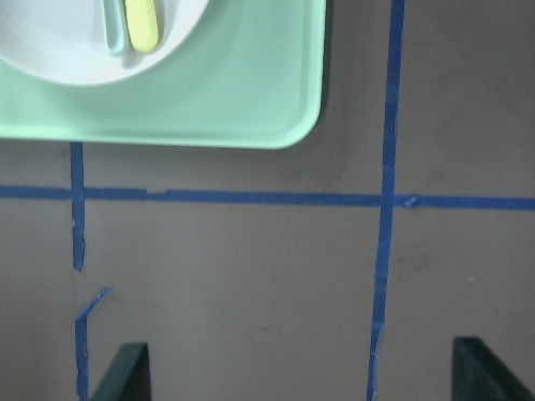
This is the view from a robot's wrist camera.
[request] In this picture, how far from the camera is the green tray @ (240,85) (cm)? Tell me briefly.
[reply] Somewhere near 37.9 cm.
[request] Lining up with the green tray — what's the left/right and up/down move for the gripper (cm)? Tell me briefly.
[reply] 2.9 cm left and 10.1 cm up, then it's aligned.
